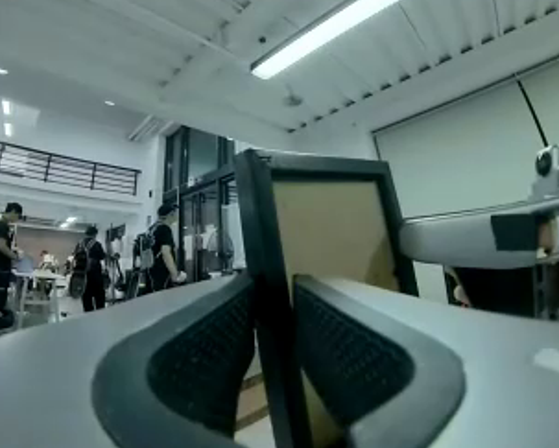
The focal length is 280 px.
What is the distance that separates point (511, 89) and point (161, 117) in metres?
3.77

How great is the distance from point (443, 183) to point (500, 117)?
3.138ft

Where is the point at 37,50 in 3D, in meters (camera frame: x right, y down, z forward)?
(-2.002, -1.264, 1.527)

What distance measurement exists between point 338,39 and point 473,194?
83.86 inches

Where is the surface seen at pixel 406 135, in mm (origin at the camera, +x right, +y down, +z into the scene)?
(1545, -1005, 3050)

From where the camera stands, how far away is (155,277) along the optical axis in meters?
2.98

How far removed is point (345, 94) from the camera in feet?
9.73

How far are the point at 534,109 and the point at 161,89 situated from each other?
3.86 m

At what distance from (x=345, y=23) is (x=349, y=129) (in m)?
2.00

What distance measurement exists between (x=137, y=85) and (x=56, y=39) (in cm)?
84.3

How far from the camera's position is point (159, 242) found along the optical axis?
2.96m

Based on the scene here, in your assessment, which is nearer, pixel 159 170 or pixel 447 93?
pixel 447 93

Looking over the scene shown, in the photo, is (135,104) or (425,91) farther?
(425,91)

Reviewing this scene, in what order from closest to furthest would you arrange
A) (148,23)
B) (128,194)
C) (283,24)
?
(148,23) → (283,24) → (128,194)

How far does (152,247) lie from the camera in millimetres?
2933

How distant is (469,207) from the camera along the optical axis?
2673 millimetres

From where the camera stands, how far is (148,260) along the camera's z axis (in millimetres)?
3014

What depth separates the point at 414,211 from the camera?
3.06 m

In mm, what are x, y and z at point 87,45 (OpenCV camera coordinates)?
(-1614, -1372, 1692)

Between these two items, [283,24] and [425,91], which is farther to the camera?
[425,91]

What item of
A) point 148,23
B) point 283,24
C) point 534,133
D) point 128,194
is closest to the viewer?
point 148,23

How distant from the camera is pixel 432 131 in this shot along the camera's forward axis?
2.84 m

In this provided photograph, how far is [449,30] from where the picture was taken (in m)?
1.89
